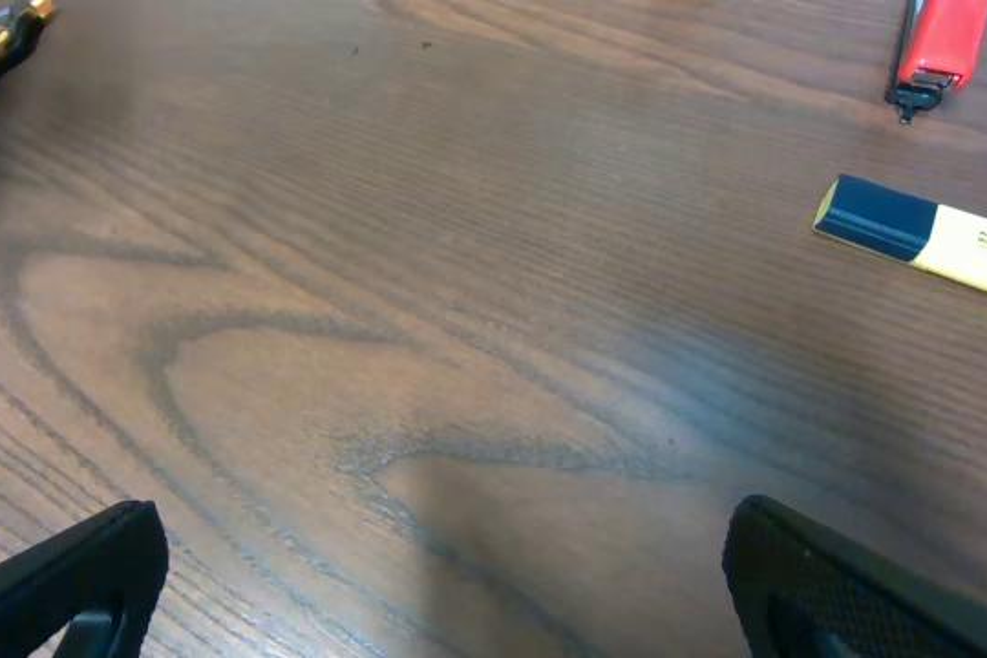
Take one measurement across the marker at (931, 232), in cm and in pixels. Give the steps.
Physical span: about 2.4 cm
Edges: (920, 267), (941, 205)
Span in the image = sqrt((941 - 920)^2 + (267 - 205)^2) = 65 px
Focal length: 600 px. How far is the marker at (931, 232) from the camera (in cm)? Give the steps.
Depth = focal length * physical span / span in the image = 600 * 2.4 / 65 = 22.2 cm
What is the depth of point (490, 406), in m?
0.205
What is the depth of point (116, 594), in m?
0.083
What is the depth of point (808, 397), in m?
0.197
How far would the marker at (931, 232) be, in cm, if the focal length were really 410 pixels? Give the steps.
Depth = focal length * physical span / span in the image = 410 * 2.4 / 65 = 15.1 cm
